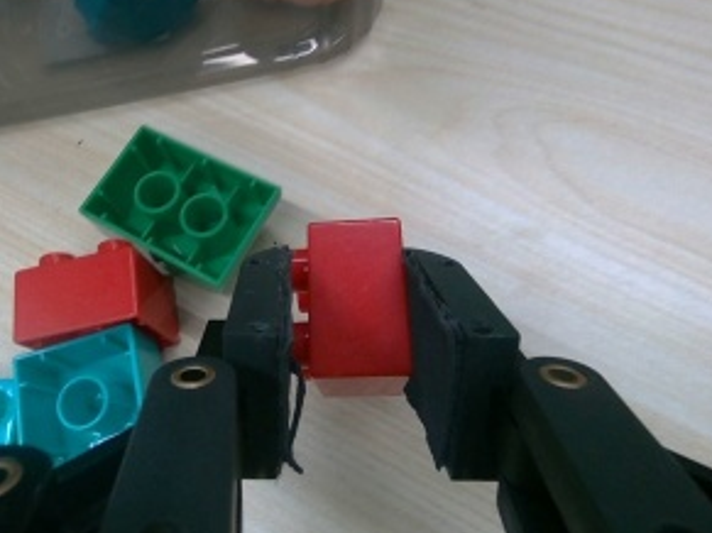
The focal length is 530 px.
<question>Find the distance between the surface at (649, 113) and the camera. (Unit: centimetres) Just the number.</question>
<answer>17.7</answer>
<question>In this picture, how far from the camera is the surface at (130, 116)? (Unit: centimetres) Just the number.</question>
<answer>18.0</answer>
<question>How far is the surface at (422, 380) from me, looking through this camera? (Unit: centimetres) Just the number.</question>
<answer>9.2</answer>
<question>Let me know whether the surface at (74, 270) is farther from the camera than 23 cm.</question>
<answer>No.</answer>
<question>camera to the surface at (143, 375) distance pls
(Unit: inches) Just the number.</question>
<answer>5.0</answer>
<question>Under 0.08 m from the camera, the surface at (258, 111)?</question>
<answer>No.</answer>
